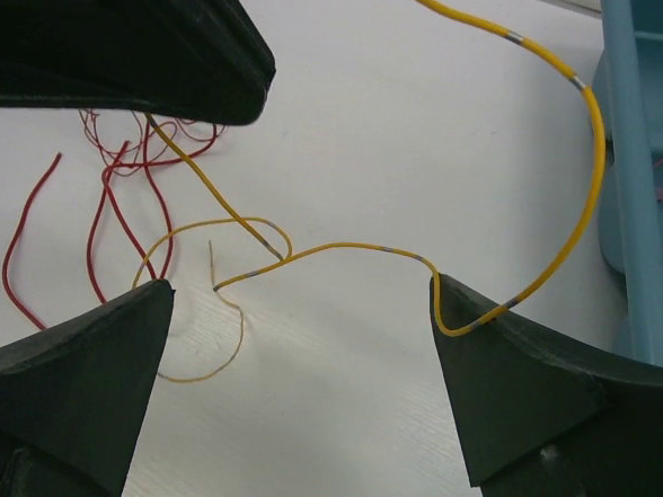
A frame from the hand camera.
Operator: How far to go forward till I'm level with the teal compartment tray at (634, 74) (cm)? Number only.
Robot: 20.4
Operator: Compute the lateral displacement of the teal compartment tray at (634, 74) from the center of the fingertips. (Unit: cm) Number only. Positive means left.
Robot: -23.4
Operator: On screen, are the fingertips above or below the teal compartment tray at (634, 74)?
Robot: below
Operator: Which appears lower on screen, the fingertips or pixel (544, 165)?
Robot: the fingertips
